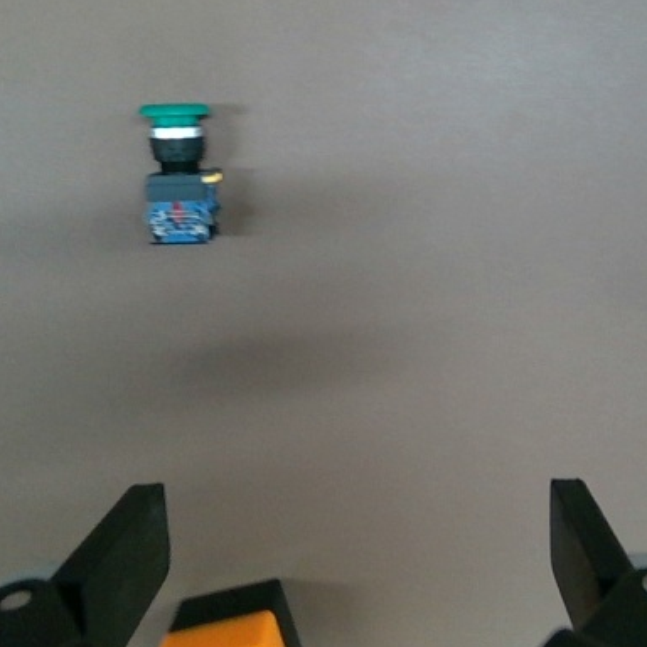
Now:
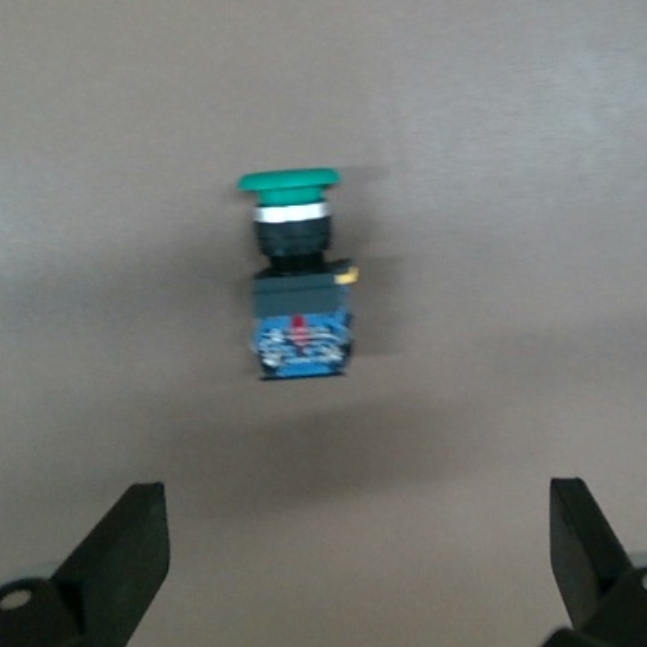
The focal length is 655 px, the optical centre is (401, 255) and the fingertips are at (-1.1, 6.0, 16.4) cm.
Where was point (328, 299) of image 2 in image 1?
[198, 192]
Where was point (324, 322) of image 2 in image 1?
[194, 207]
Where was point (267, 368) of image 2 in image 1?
[155, 236]
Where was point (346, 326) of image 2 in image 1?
[211, 212]
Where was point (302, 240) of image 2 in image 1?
[181, 151]
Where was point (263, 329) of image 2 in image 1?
[153, 210]
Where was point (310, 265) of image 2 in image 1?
[187, 169]
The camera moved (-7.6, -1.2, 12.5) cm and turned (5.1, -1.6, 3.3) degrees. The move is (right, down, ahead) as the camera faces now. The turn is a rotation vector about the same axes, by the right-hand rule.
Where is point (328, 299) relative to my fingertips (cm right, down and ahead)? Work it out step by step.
Match in image 1: (198, 192)
Lens distortion: small
Corrected for the turn = (198, 192) rotated by (-5.1, 1.6, -3.3) degrees = (217, 262)
Shift in x = 217 - 328 = -111 px
Pixels from centre = 217 - 401 = -184 px
Depth = (focal length · move right - pixels from centre · move ahead) / shift = (655 · (-7.6) - (-184) · 12.5) / (-111) = (-4978 - (-2300)) / (-111) = -2678 / (-111) = 24.1 cm
Right of the camera = (x - centre x) · depth / focal length = (328 - 401) · 24.1 / 655 = -2.7 cm
Down from the camera = (y - centre y) · depth / focal length = (299 - 255) · 24.1 / 655 = 1.6 cm
From the fingertips = (right, down, depth) - fingertips = (-2.7, 1.6, 24.1) - (-1.1, 6.0, 16.4) = (-1.6, -4.4, 7.7) cm
Between the fingers? no
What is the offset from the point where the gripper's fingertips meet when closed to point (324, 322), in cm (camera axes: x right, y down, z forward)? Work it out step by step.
Match in image 1: (194, 207)
Lens distortion: small
Corrected for the turn = (194, 207) rotated by (-5.1, 1.6, -3.3) degrees = (214, 277)
Shift in x = 214 - 324 = -110 px
Pixels from centre = 214 - 401 = -187 px
Depth = (focal length · move right - pixels from centre · move ahead) / shift = (655 · (-7.6) - (-187) · 12.5) / (-110) = (-4978 - (-2337.5)) / (-110) = -2640.5 / (-110) = 24.0 cm
Right of the camera = (x - centre x) · depth / focal length = (324 - 401) · 24.0 / 655 = -2.8 cm
Down from the camera = (y - centre y) · depth / focal length = (322 - 255) · 24.0 / 655 = 2.5 cm
From the fingertips = (right, down, depth) - fingertips = (-2.8, 2.5, 24.0) - (-1.1, 6.0, 16.4) = (-1.7, -3.5, 7.6) cm
Between the fingers? no
